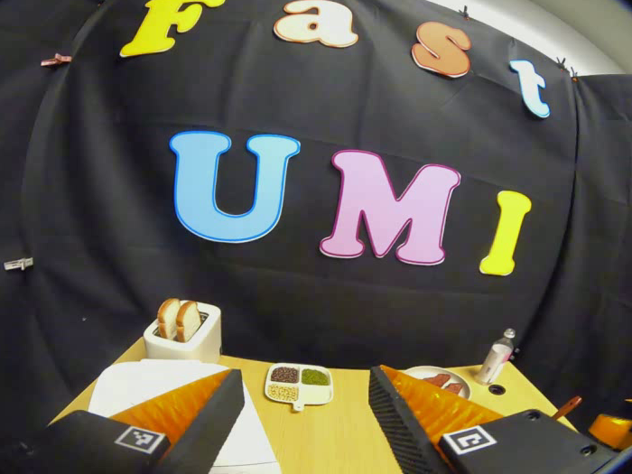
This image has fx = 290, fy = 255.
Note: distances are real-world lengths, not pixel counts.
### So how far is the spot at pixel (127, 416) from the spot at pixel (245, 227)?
65.9 centimetres

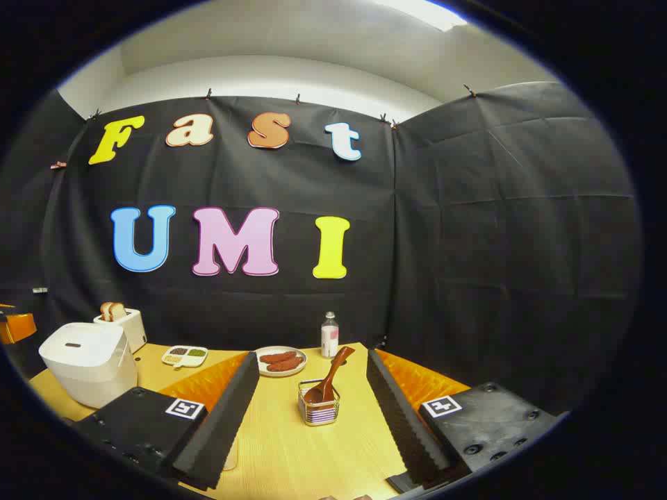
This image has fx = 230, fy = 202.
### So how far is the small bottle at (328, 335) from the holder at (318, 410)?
40.2 centimetres

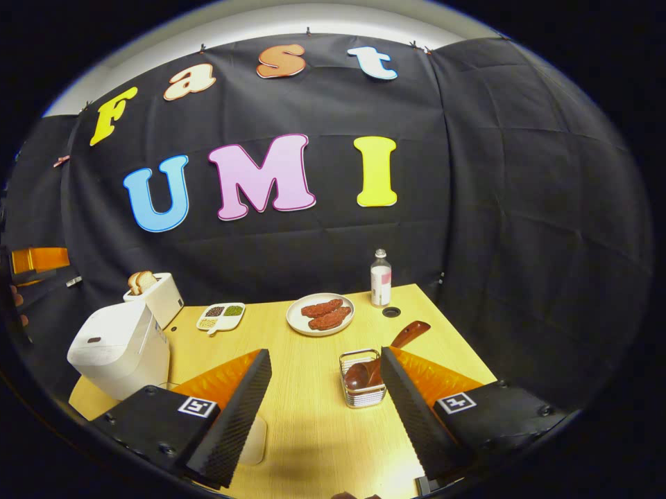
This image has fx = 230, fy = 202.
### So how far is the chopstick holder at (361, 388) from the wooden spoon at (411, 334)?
13.8 centimetres

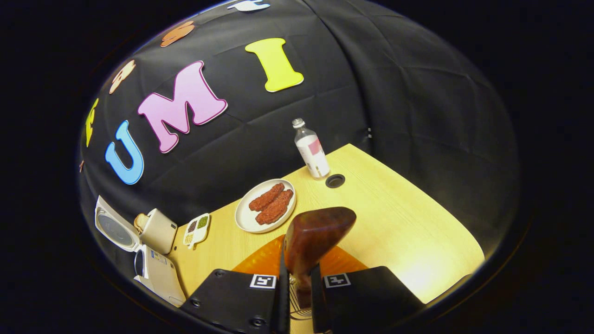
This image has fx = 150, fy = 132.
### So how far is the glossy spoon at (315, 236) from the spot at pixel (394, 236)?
24.6 centimetres

